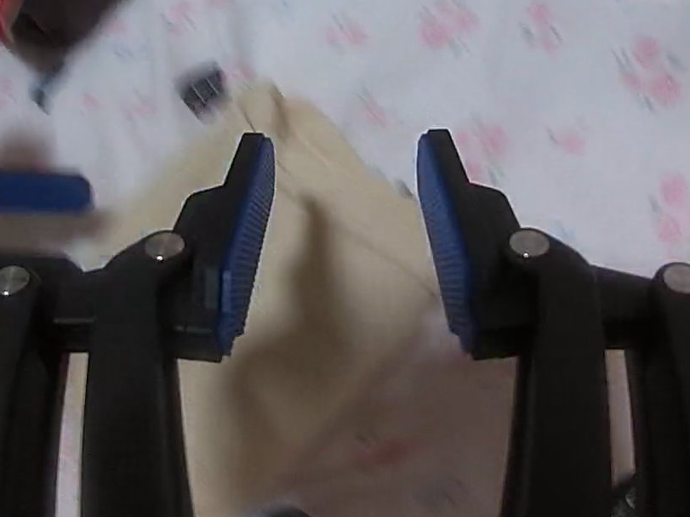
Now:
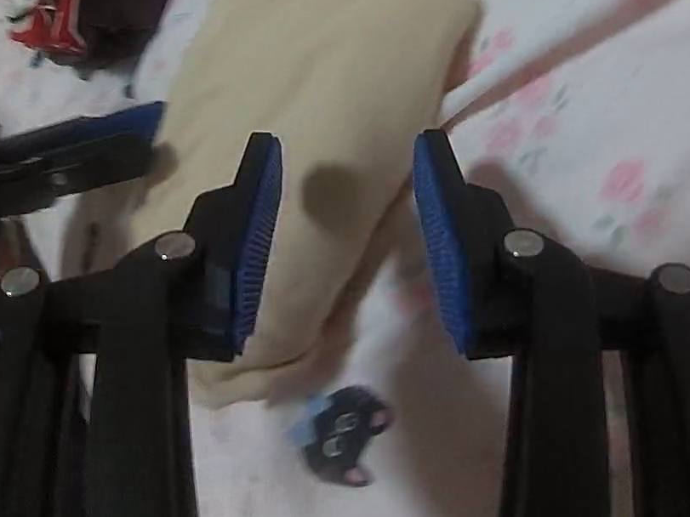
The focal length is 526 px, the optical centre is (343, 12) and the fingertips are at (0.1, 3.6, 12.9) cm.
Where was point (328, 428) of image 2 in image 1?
out of view
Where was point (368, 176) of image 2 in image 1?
[347, 347]
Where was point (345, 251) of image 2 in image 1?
[312, 410]
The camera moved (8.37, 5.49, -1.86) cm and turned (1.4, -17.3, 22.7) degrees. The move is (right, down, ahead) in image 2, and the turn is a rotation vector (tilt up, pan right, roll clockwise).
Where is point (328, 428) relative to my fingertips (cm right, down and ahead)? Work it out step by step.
Same point in image 1: out of view, so can't triangulate
Estimated depth: about 11.9 cm
Right of the camera: about -0.4 cm
Down from the camera: about 12.3 cm
Offset = (right, down, depth) - fingertips = (-0.4, 12.3, 11.9) - (0.1, 3.6, 12.9) = (-0.5, 8.7, -1.0) cm
Between the fingers? no
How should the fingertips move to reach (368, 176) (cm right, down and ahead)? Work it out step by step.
Same point in image 1: (347, 347)
Lens distortion: too large to triangulate
Estimated depth: about 14.7 cm
Right of the camera: about 0.7 cm
Down from the camera: about 4.8 cm
Offset = (right, down, depth) - fingertips = (0.7, 4.8, 14.7) - (0.1, 3.6, 12.9) = (0.6, 1.2, 1.8) cm
Between the fingers? maybe
